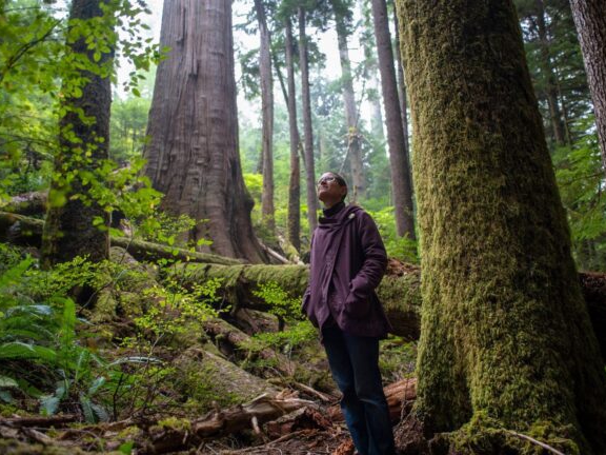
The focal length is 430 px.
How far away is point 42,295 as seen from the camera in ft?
15.1

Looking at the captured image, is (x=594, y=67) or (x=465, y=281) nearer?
(x=465, y=281)

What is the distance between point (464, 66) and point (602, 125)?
2493 mm

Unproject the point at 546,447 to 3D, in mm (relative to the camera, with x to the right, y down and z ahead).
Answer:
(1190, 1071, 2049)

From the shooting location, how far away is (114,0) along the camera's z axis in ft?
7.48

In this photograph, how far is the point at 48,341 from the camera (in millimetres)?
4004

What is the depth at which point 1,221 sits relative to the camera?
6.38 m

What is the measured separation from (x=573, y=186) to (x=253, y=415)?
5.83m

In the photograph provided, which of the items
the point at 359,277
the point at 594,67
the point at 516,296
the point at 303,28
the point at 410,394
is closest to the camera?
the point at 516,296

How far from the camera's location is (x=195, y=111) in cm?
1045

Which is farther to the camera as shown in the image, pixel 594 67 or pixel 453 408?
pixel 594 67

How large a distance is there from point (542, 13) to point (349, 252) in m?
11.0

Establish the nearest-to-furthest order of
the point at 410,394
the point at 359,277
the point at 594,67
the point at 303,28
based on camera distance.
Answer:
the point at 359,277
the point at 410,394
the point at 594,67
the point at 303,28

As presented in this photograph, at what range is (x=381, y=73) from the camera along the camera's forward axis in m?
11.9

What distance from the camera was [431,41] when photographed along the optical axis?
312 centimetres

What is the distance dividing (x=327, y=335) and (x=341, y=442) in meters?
1.09

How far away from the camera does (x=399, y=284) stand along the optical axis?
434 centimetres

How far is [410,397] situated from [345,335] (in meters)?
1.08

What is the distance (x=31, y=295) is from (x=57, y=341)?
0.89 m

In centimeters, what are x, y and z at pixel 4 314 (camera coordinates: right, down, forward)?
(-257, 75, 376)

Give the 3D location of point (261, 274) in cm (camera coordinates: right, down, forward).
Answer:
(-60, 68, 620)

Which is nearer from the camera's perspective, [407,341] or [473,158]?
[473,158]

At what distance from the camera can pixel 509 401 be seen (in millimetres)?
2365
